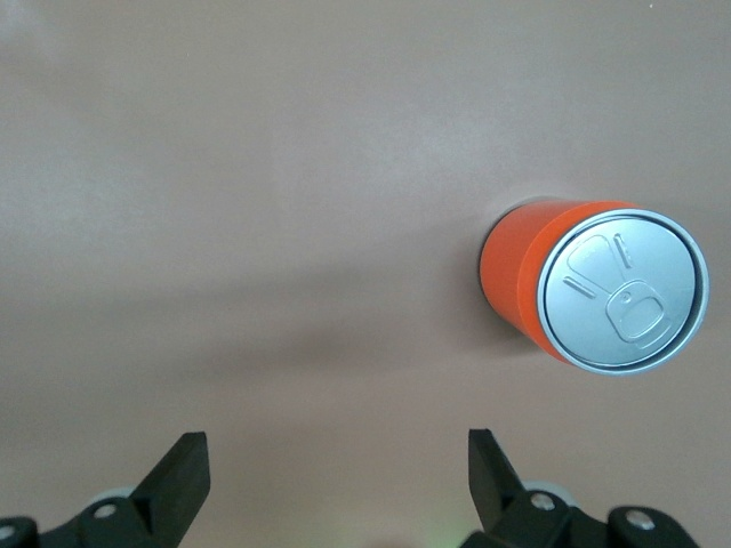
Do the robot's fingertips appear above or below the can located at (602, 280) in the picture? below
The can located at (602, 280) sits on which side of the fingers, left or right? right
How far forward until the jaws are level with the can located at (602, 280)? 26.3 cm
